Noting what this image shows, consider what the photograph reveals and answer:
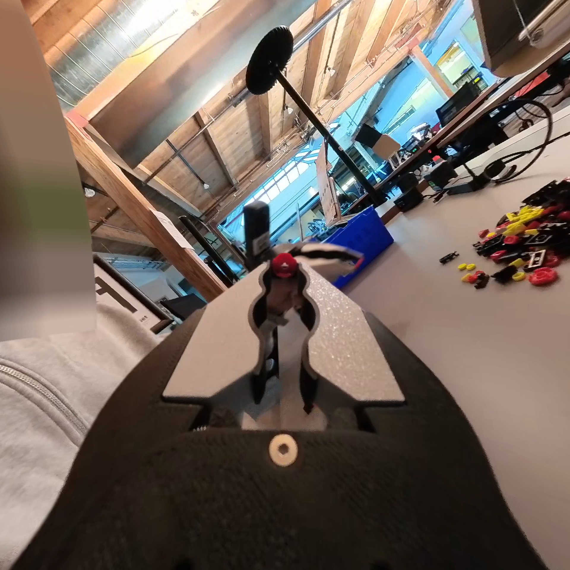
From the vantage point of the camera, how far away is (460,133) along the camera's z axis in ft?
6.238

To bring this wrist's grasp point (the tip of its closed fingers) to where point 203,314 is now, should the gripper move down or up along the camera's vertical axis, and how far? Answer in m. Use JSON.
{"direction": "down", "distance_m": 0.026}

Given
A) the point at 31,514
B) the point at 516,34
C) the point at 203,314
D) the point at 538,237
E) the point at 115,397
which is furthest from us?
the point at 516,34

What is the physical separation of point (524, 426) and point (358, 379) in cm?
11.9

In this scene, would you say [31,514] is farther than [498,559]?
Yes

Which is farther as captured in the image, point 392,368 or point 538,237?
point 538,237

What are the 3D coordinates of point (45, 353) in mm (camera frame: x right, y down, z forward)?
(-242, 69, 242)

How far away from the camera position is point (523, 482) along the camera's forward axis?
10.4cm

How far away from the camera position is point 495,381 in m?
0.147

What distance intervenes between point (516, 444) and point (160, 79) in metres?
2.965

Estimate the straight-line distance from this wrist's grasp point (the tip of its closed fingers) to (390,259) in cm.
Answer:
40.1

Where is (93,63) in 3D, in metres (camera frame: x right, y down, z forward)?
(-1.258, -1.455, 1.568)

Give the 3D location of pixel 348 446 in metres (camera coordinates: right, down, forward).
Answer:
(0.014, 0.034, 0.051)

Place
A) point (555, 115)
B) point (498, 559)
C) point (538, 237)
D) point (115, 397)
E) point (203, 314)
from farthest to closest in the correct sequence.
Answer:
point (555, 115) → point (538, 237) → point (203, 314) → point (115, 397) → point (498, 559)

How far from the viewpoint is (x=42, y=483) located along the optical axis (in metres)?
0.171

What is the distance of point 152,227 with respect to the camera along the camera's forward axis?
1.970m

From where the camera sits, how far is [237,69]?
2.111m

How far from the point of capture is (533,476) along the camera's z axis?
0.339 feet

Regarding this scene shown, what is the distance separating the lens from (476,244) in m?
0.283

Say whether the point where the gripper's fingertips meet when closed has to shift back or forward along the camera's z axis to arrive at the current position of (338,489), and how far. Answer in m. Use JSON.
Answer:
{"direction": "back", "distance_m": 0.108}

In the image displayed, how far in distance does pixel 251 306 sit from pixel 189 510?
0.062 meters

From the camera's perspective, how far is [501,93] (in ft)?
5.098

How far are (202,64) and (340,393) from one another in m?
2.912

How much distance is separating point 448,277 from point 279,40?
1.955 metres

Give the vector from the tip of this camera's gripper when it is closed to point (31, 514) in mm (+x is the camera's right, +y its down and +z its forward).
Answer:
(-164, 163, 2)

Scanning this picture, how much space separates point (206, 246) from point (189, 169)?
4645 millimetres

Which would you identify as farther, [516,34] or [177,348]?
[516,34]
